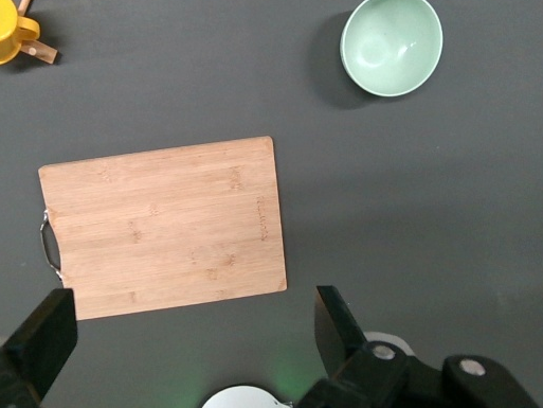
The wooden cutting board at (173, 227) is positioned to the gripper's left.
The approach depth from the fingertips to the wooden cutting board at (173, 227) is about 0.429 metres.
